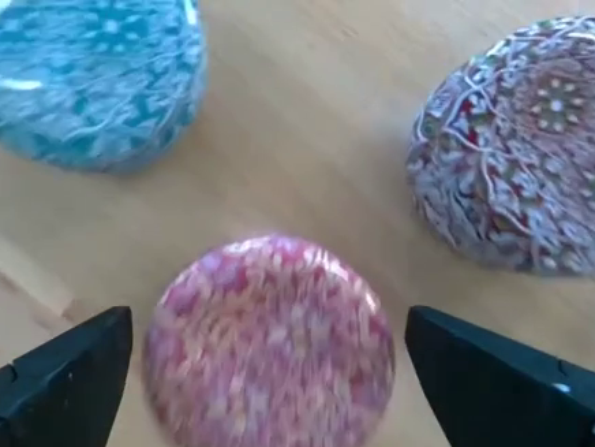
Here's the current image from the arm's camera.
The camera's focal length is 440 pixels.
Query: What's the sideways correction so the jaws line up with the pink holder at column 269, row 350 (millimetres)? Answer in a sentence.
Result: For the fingers to line up with the pink holder at column 269, row 350, the hand should shift 3 millimeters left.
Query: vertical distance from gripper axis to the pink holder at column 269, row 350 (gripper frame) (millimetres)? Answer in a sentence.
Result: The vertical component of the pink holder at column 269, row 350's offset from the gripper axis, in the wrist image, is 4 millimeters down.
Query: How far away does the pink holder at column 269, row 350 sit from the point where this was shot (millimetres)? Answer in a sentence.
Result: The pink holder at column 269, row 350 sits 105 millimeters from the camera.
